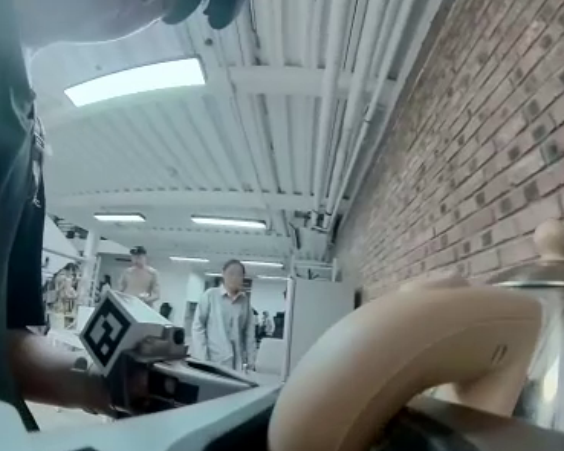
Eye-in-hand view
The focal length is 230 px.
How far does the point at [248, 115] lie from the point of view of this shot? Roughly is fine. 2.0 metres.
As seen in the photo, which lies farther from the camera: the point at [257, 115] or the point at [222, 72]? The point at [257, 115].
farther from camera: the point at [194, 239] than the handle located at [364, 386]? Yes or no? Yes.
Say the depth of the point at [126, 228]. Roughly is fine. 3.7 metres.
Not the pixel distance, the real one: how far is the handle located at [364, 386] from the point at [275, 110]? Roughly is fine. 2.2 metres.
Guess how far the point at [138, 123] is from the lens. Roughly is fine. 2.2 metres.
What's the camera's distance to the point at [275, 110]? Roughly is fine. 2.0 metres.
